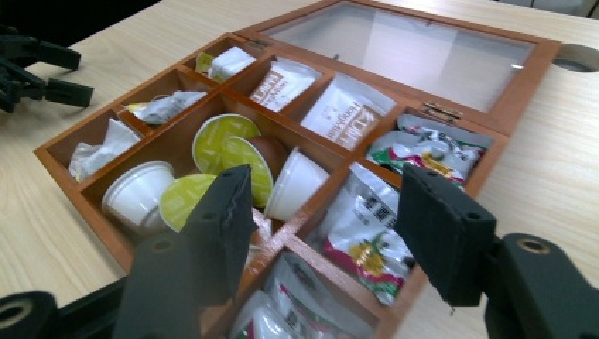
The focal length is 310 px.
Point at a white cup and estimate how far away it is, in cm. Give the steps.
Position in the image: (133, 194)
Endpoints: (132, 228), (141, 165)
Apparent size = √((141 - 132)² + (228 - 165)²) = 64 px
Real size ≈ 4.2 cm
Depth = focal length × real size / apparent size = 310 × 4.2 / 64 = 20.3 cm
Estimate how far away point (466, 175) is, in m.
0.181
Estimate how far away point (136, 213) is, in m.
0.196
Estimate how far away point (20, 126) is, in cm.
33.5
